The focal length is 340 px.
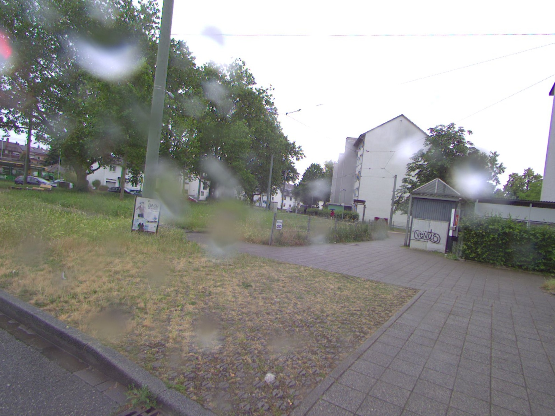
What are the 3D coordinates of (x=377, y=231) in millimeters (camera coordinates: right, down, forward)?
(6258, 1422, 21075)

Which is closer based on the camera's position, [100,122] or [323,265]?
[323,265]

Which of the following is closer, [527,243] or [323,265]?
[323,265]

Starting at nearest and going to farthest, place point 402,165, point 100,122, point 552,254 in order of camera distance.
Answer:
point 552,254
point 100,122
point 402,165

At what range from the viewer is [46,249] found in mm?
6860

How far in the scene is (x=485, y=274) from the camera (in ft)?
31.8

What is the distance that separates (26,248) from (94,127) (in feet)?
66.0

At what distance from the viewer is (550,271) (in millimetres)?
10734

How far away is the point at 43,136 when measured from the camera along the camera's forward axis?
3537 cm

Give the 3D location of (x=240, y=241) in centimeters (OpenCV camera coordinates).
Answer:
(-130, 117, 1235)

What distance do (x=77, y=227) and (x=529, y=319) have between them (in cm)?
910

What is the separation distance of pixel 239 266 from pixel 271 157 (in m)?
36.0

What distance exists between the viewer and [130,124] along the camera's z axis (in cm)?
2251

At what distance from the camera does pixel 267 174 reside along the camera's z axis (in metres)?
47.5

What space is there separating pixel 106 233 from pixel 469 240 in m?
11.7

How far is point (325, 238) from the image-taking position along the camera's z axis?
15331mm

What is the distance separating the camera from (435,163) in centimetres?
3700

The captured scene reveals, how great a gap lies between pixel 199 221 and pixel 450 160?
31308 millimetres

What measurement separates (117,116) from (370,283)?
1941 cm

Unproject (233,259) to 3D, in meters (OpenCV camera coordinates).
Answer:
(-1.05, 1.20, 8.37)

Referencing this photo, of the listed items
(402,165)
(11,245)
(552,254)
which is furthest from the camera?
(402,165)

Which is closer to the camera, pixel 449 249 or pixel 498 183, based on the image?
pixel 449 249

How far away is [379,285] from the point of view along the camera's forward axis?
7.10m
